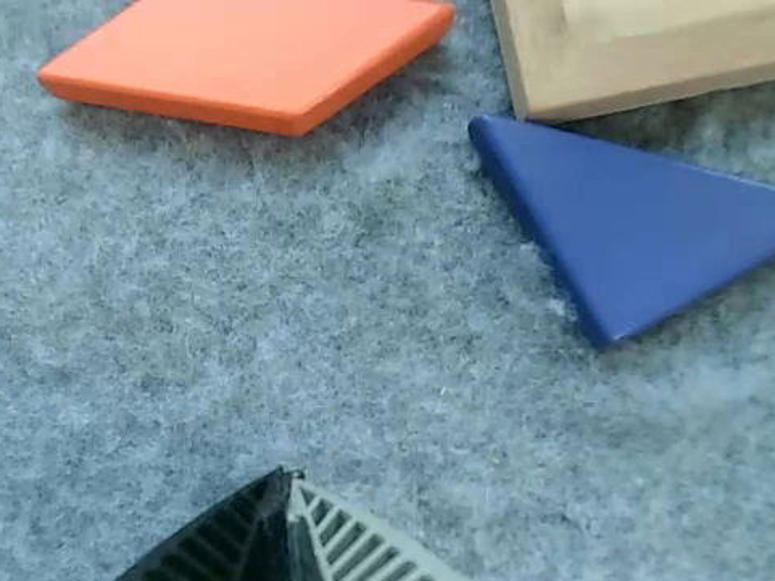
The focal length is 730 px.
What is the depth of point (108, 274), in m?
0.136
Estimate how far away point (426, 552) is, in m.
0.100
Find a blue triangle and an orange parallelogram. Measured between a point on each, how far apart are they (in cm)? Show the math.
Blue triangle: at (650, 219), depth ~ 12.0 cm
Orange parallelogram: at (245, 57), depth ~ 12.6 cm
Gap in the image plane ~ 7.3 cm
Depth gap = 12.6 - 12.0 = 0.6 cm
Distance = sqrt(gap in the image plane**2 + depth gap**2) = sqrt(7.3**2 + 0.6**2) = 7.3 cm
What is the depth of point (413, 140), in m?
0.132
